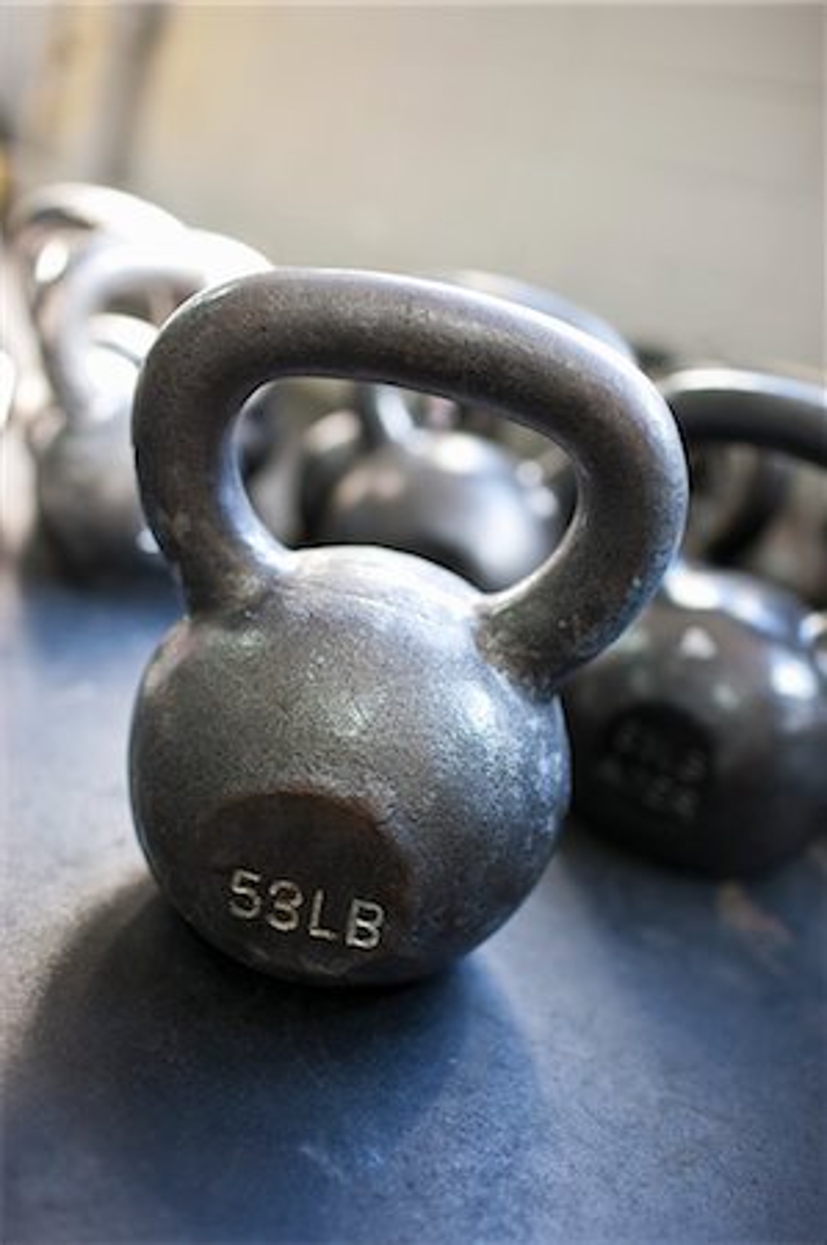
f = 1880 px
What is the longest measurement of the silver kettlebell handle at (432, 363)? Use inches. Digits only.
8.0
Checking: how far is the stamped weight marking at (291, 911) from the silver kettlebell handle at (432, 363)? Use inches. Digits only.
8.4
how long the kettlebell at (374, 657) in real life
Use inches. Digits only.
10.4
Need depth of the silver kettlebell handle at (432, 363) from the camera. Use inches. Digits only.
26.6
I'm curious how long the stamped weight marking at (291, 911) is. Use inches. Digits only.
2.3
